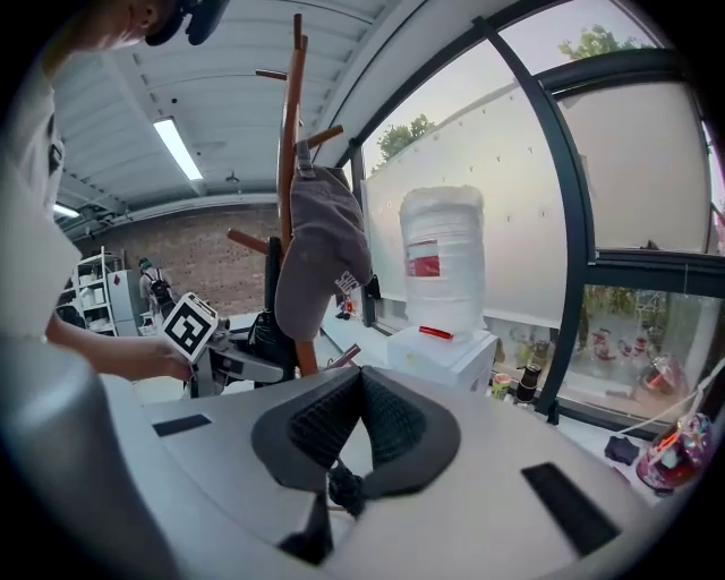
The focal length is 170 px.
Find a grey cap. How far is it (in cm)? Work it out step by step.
Position in the image: (325, 263)
Endpoints: (293, 240), (368, 251)
Size in pixels = sqrt((368 - 293)**2 + (251 - 240)**2) = 76 px
Actual size ~ 9.2 cm
Depth = focal length * actual size / size in pixels = 170 * 9.2 / 76 = 20.6 cm
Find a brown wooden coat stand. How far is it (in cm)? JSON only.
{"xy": [240, 238], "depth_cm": 21.2}
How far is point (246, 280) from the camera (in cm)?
300.5
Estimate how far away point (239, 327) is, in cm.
299.9
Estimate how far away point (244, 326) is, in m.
3.040
